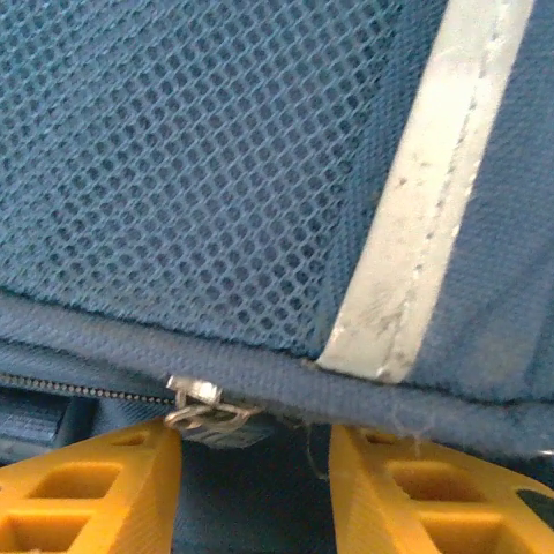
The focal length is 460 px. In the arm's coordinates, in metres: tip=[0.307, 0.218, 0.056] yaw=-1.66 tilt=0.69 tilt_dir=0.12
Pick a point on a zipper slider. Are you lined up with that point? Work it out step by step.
Zipper slider: pixel (191, 420)
Going straight down, the gripper lands at: (256, 438)
Offset right in the picture ≈ -0.008 m
Offset up in the picture ≈ 0.005 m
Picture right, in the arm's axes = (cos(yaw), sin(yaw)) = (cos(-1.66), sin(-1.66)) = (-0.089, -0.996)
Picture up, in the arm's axes = (-sin(yaw), cos(yaw)) = (0.996, -0.089)
Move = offset right × picture right + offset up × picture up = -0.008 × (-0.089, -0.996) + 0.005 × (0.996, -0.089) = (0.006, 0.008) m
Goal = tip + move = (0.307, 0.218) + (0.006, 0.008) = (0.313, 0.226) m
Distance to move = √(0.006² + 0.008²) = 0.010 m
Lined up (within 0.02 m)? 0.010 < 0.02, so yes
